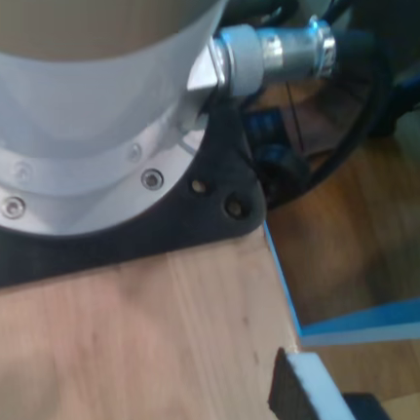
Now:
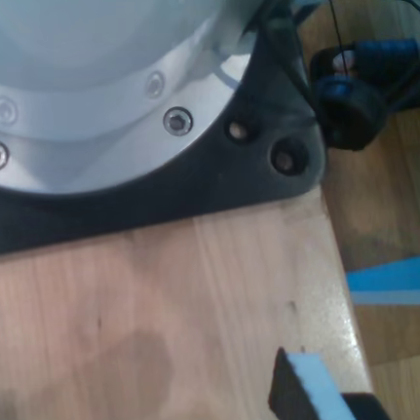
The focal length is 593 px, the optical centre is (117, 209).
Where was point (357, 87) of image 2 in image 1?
[286, 152]
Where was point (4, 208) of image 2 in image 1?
[19, 248]
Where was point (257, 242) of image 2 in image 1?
[216, 272]
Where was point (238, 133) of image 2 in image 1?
[199, 188]
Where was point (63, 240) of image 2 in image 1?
[66, 272]
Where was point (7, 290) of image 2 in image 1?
[22, 313]
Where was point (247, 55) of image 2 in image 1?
[202, 130]
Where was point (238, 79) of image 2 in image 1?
[196, 148]
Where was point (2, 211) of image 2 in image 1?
[18, 251]
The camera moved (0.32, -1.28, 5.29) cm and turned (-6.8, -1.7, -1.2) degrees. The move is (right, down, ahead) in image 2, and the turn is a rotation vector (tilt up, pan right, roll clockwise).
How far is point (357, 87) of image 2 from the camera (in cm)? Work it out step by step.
Match in image 1: (286, 152)
Lens distortion: small
Without the rotation = (286, 152) rotated by (6.8, 1.7, 1.2) degrees = (310, 83)
Shift in x = 310 - 357 = -47 px
Pixels from centre = 310 - 117 = 193 px
Depth = (focal length · move right - pixels from centre · move ahead) / shift = (593 · 0.32 - 193 · 5.29) / (-47) = (189.76 - 1020.97) / (-47) = -831.21 / (-47) = 17.7 cm
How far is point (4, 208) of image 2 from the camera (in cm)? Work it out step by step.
Match in image 1: (19, 248)
Lens distortion: small
Without the rotation = (19, 248) rotated by (6.8, 1.7, 1.2) degrees = (37, 176)
Shift in x = 37 - 4 = 33 px
Pixels from centre = 37 - 117 = -80 px
Depth = (focal length · move right - pixels from centre · move ahead) / shift = (593 · 0.32 - (-80) · 5.29) / 33 = (189.76 - (-423.2)) / 33 = 612.96 / 33 = 18.6 cm
